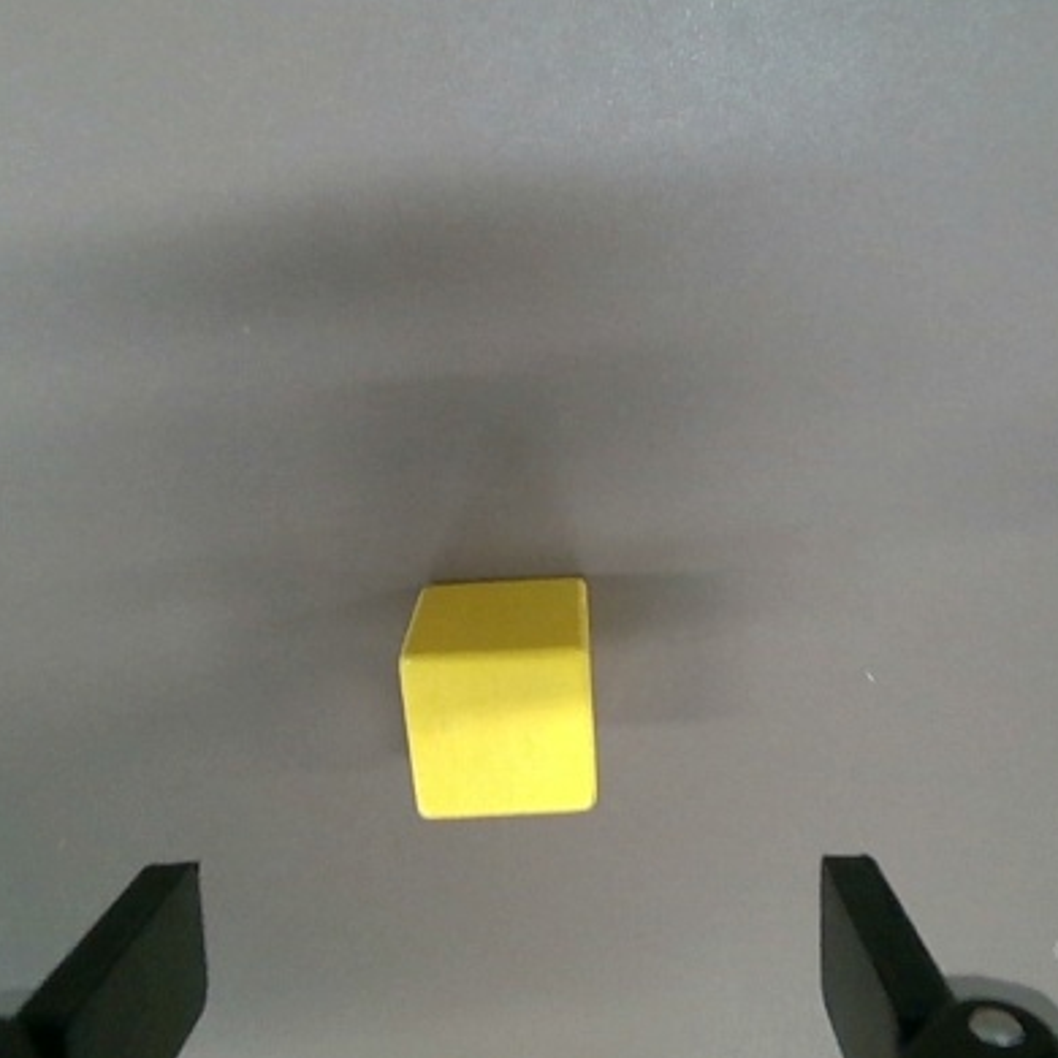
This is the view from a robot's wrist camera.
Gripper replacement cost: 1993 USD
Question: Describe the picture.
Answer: A yellow block sits on a plain grey surface, with two dark gripper fingers at the bottom corners.

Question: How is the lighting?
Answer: Soft and somewhat dim, with diffuse shadows.

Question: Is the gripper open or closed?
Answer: The gripper is open.

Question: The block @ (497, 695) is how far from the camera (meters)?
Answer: roughly 0.278 metres

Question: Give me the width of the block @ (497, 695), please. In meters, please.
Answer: roughly 0.050 metres

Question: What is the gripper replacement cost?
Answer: The gripper replacement cost is 1993 USD.

